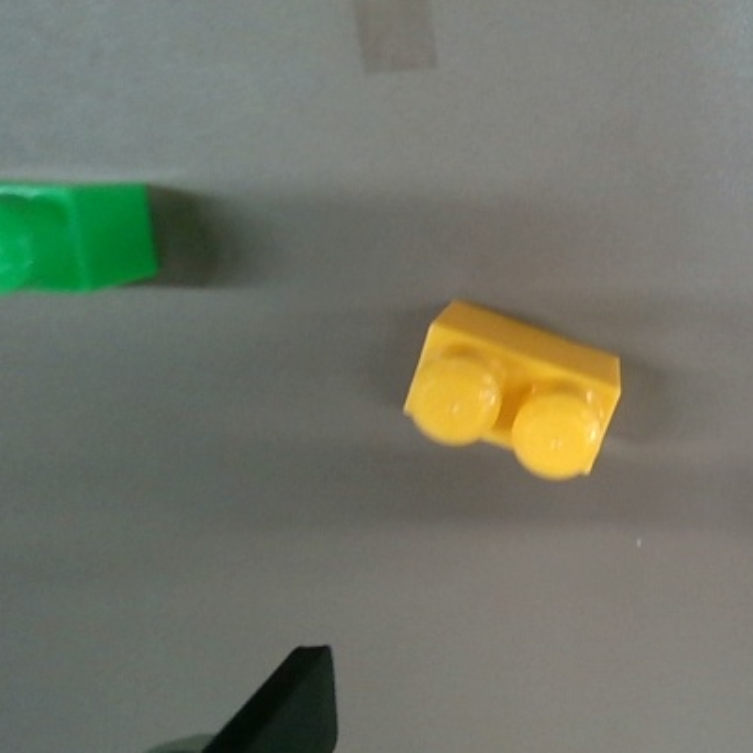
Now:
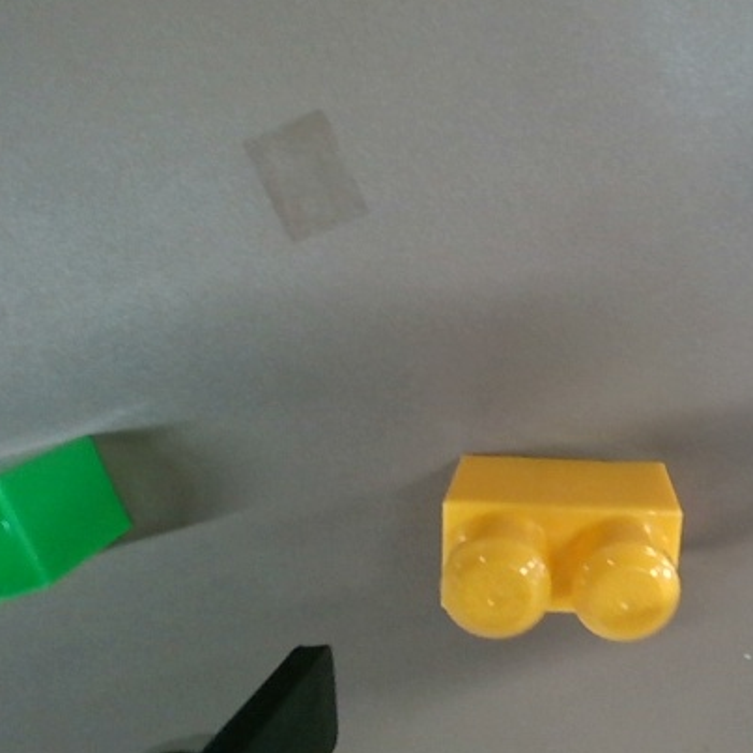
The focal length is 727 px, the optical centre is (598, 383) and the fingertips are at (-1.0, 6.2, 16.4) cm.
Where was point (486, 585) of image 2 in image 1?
[447, 394]
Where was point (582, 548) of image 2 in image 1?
[532, 394]
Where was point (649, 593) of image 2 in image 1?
[574, 442]
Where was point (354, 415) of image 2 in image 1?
[373, 237]
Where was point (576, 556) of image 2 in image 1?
[525, 399]
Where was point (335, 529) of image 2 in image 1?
[330, 328]
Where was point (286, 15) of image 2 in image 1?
out of view
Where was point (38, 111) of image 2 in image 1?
out of view
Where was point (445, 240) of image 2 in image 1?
[495, 111]
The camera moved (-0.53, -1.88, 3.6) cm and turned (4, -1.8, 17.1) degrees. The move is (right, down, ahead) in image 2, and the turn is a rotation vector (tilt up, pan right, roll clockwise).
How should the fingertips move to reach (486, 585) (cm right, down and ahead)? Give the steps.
Same point in image 1: (447, 394)
Lens distortion: small
Corrected for the turn = (447, 394) rotated by (-4, 1.8, -17.1) degrees = (487, 485)
Shift in y = 485 - 585 = -100 px
Pixels from centre = 485 - 383 = 102 px
Depth = (focal length × move down - pixels from centre × move ahead) / shift = (727 × (-1.88) - 102 × 3.6) / (-100) = (-1366.76 - 367.2) / (-100) = -1733.96 / (-100) = 17.3 cm
Right of the camera = (x - centre x) × depth / focal length = (486 - 598) × 17.3 / 727 = -2.7 cm
Down from the camera = (y - centre y) × depth / focal length = (585 - 383) × 17.3 / 727 = 4.8 cm
From the fingertips = (right, down, depth) - fingertips = (-2.7, 4.8, 17.3) - (-1.0, 6.2, 16.4) = (-1.7, -1.4, 0.9) cm
Between the fingers? maybe
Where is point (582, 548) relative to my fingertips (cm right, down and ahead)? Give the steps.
Same point in image 1: (532, 394)
Lens distortion: small
Corrected for the turn = (532, 394) rotated by (-4, 1.8, -17.1) degrees = (568, 460)
Shift in y = 460 - 548 = -88 px
Pixels from centre = 460 - 383 = 77 px
Depth = (focal length × move down - pixels from centre × move ahead) / shift = (727 × (-1.88) - 77 × 3.6) / (-88) = (-1366.76 - 277.2) / (-88) = -1643.96 / (-88) = 18.7 cm
Right of the camera = (x - centre x) × depth / focal length = (582 - 598) × 18.7 / 727 = -0.4 cm
Down from the camera = (y - centre y) × depth / focal length = (548 - 383) × 18.7 / 727 = 4.2 cm
From the fingertips = (right, down, depth) - fingertips = (-0.4, 4.2, 18.7) - (-1.0, 6.2, 16.4) = (0.6, -2.0, 2.3) cm
Between the fingers? no
